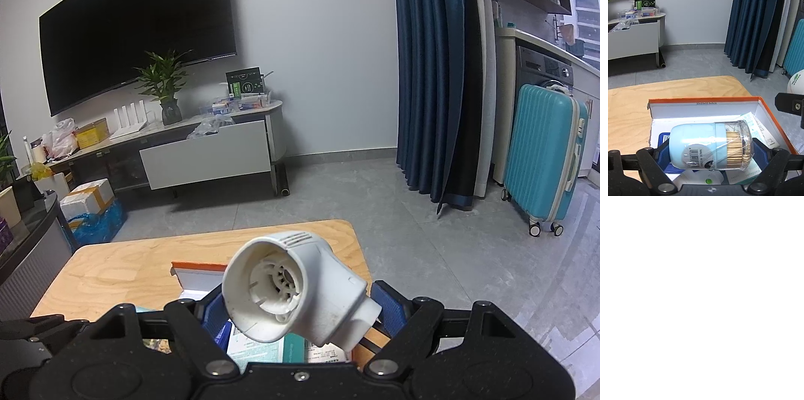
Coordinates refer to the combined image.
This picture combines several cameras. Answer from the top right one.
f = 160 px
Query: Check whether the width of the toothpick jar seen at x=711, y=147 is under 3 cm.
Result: No.
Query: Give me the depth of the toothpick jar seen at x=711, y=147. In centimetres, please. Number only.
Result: 12.4
